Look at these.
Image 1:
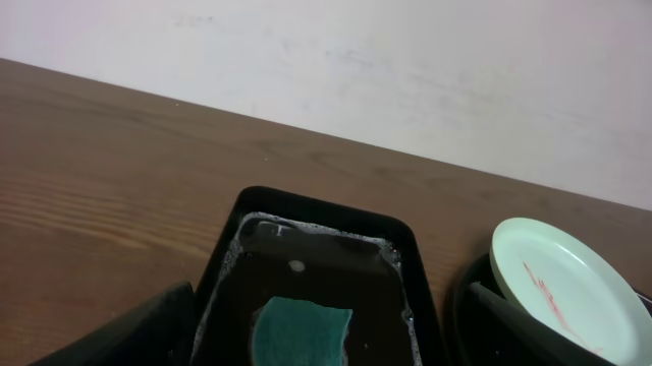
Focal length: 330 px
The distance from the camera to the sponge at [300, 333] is 0.25 m.
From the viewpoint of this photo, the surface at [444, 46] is 0.53 m away.
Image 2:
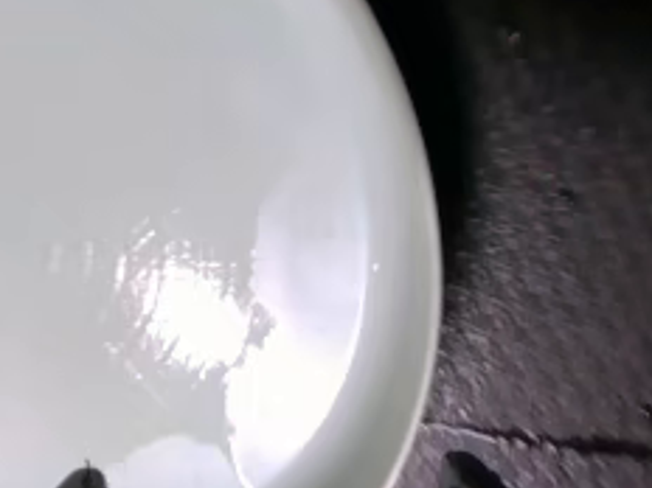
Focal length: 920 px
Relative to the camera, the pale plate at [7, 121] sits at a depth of 0.17 m.
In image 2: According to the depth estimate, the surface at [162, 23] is 0.16 m from the camera.
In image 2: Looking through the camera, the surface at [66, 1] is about 0.16 m away.
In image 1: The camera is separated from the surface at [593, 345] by 0.33 m.
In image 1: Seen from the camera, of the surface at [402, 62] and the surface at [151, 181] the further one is the surface at [402, 62].
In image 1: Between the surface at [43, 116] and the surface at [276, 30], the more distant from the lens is the surface at [276, 30].
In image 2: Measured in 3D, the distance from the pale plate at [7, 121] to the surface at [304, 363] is 0.07 m.
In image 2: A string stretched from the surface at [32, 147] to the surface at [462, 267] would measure 0.08 m.
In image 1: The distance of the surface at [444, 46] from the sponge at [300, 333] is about 0.48 m.
